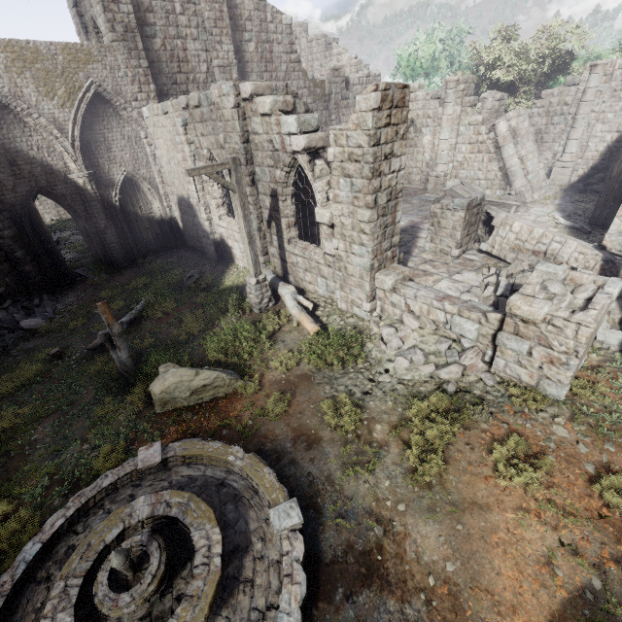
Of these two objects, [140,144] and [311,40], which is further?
[311,40]

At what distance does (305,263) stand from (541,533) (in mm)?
8867

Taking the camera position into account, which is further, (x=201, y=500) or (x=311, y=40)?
(x=311, y=40)

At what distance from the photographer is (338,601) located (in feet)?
13.0

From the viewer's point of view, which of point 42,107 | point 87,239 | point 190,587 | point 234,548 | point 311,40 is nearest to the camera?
point 190,587

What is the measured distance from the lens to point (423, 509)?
187 inches

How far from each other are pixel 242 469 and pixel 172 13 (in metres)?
21.5

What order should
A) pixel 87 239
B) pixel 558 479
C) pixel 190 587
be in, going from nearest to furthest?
pixel 190 587 → pixel 558 479 → pixel 87 239

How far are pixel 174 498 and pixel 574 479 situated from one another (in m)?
6.19

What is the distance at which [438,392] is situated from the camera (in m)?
6.19

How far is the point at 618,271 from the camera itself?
28.0ft

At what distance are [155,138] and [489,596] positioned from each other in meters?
20.5

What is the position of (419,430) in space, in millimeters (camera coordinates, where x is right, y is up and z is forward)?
(2023, -2222, 5805)

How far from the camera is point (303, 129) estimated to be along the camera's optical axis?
28.6ft

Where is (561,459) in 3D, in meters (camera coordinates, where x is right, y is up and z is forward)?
(4.16, -2.46, 5.17)

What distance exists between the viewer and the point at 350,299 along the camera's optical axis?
9.49 meters

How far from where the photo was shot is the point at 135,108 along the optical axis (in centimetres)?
1594

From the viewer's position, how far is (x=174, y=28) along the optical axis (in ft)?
52.5

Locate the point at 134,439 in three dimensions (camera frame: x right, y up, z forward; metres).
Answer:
(-3.78, -2.76, 6.67)

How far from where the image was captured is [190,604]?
141 inches

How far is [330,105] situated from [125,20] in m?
14.1

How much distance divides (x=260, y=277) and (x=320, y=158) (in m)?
4.06

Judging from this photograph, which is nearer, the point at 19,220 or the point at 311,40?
the point at 19,220
